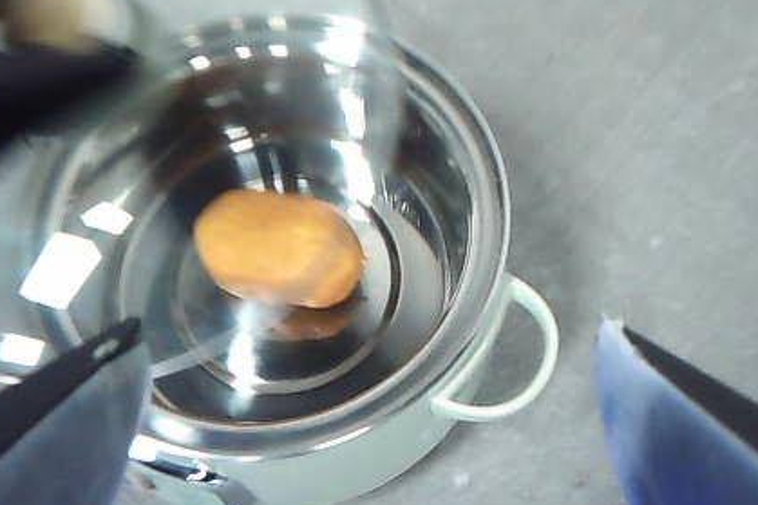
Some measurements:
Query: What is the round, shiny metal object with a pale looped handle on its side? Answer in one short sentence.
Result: It is a cooking pot with a pale green outside.
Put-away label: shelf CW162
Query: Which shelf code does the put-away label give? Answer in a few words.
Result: Shelf CW162
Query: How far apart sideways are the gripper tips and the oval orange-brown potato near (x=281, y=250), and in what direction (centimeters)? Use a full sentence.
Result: The side offset from the fingertips to the oval orange-brown potato near (x=281, y=250) works out to 4.6 centimeters left.
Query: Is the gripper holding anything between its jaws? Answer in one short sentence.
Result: No, the jaws are open and not gripping anything.
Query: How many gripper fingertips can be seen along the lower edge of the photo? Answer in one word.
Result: Two
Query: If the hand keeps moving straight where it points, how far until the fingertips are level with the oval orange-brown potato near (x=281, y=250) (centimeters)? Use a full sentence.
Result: Only counting the approach direction, the oval orange-brown potato near (x=281, y=250) is forward of the fingertip plane by 25.8 centimeters.
